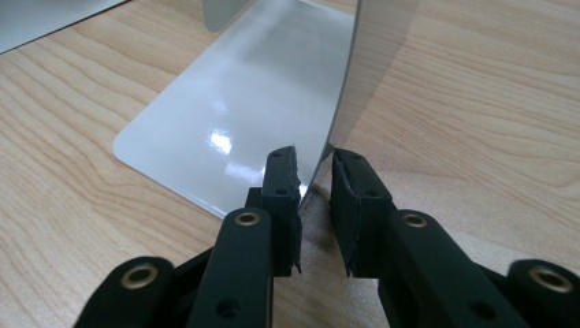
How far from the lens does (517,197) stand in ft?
0.376

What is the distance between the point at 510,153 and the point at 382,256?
0.301ft

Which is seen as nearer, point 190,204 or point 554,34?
point 190,204

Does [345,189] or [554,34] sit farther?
[554,34]

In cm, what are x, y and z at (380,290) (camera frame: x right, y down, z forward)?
(2.3, 3.1, 7.3)

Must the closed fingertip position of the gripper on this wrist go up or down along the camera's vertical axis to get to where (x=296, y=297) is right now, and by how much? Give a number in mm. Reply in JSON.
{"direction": "down", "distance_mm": 37}

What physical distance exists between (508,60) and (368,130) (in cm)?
9.2

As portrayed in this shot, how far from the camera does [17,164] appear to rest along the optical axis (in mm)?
122

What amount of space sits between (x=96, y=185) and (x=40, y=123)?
0.047 meters

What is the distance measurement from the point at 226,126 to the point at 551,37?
184 mm

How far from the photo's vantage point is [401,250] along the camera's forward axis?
0.061 metres

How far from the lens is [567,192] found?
0.380 ft

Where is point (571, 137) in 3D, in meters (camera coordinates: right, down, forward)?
(0.123, -0.012, 0.129)

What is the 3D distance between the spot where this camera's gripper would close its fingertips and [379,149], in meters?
0.034

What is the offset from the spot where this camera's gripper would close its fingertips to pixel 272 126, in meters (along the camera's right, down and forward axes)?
(-0.016, -0.023, 0.019)

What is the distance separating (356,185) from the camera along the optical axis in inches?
2.98

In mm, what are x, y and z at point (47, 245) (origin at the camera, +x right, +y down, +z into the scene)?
(-86, 29, 105)

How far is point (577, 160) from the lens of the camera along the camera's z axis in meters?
0.123

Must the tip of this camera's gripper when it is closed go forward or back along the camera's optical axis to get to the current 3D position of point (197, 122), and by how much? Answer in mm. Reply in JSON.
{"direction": "forward", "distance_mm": 20}

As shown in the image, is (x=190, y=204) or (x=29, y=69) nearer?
(x=190, y=204)

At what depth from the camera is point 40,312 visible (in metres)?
0.094

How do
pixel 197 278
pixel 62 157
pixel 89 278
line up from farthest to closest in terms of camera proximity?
1. pixel 62 157
2. pixel 89 278
3. pixel 197 278

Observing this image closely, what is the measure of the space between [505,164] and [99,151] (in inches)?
6.70

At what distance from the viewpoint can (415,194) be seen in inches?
4.53

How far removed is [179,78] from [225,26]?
0.045m

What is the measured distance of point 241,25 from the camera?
167mm

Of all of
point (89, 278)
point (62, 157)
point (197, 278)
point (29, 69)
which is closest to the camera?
point (197, 278)
